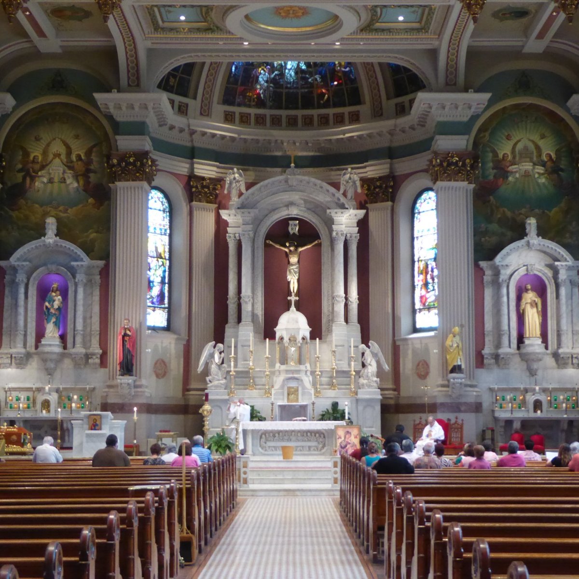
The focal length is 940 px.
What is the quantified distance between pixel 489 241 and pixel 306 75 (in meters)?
7.83

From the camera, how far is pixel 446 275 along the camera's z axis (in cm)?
2483

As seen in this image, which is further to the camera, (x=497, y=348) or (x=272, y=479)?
(x=497, y=348)

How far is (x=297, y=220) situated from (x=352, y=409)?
6157mm

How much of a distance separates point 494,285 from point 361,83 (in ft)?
24.3

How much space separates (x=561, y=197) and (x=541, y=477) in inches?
654

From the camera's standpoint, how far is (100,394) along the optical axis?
24.7 m

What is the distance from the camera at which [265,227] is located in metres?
27.1

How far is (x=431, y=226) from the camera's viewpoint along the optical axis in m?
26.8

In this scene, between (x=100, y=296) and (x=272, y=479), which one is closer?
(x=272, y=479)

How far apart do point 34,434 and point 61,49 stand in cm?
1030

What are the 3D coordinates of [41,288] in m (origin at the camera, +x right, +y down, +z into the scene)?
(-6.69, -0.03, 25.38)

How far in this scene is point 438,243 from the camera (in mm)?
25141

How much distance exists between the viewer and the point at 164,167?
26.8 meters

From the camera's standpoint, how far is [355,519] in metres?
12.9

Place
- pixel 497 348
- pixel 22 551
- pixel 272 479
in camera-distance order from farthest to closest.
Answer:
pixel 497 348 → pixel 272 479 → pixel 22 551

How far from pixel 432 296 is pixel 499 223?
2784 mm

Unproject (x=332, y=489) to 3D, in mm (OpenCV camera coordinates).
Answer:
(860, 3981, 18750)

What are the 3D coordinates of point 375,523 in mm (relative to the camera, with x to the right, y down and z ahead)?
(970, 2638, 10609)

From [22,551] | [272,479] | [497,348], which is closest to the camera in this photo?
[22,551]

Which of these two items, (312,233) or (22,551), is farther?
(312,233)

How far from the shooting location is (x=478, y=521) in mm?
6328

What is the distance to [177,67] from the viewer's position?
2712 cm
